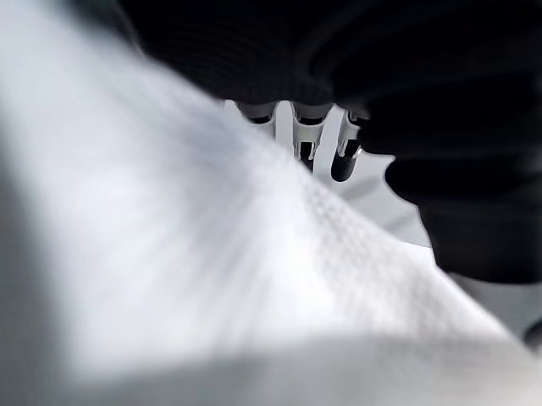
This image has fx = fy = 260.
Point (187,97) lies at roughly 0.07 metres from the camera.
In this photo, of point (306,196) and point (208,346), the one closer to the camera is point (208,346).
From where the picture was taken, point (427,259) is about 0.08 metres away.
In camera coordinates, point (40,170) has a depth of 0.06 metres.
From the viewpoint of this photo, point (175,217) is 0.06 metres away.
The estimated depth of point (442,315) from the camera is 0.07 metres.
